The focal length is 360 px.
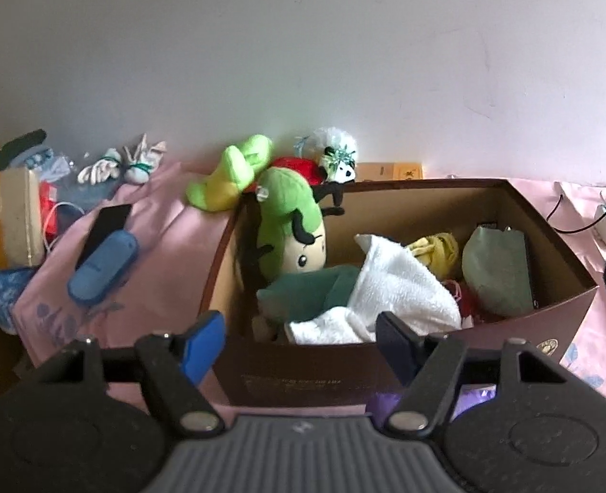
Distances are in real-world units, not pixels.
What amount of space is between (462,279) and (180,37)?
2.154 ft

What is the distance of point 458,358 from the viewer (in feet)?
0.280

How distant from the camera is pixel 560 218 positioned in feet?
1.551

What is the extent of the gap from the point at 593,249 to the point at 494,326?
357 millimetres

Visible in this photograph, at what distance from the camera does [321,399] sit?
0.270 metres

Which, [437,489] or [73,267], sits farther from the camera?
[73,267]

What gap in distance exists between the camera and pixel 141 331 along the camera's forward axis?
391 mm

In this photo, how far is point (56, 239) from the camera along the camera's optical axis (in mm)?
567

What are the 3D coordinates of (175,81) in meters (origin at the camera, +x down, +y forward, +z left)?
(-0.341, 0.652, 0.268)

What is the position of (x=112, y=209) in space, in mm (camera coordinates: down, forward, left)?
(-67, 608, 364)

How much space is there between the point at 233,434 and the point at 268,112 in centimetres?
66.4

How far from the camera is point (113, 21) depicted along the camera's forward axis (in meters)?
0.587

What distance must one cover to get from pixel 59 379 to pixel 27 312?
538mm

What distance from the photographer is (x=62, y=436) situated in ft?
0.158

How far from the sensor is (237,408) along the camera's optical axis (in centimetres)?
29.6

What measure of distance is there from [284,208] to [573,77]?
23.10 inches

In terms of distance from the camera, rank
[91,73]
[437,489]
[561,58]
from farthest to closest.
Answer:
[91,73] → [561,58] → [437,489]

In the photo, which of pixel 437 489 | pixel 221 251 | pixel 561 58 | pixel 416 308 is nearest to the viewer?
pixel 437 489

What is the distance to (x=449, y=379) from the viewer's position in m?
0.075

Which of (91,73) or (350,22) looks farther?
(91,73)

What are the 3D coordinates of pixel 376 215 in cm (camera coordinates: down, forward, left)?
(-3.6, 40.6, -8.5)

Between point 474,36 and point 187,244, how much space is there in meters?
0.585
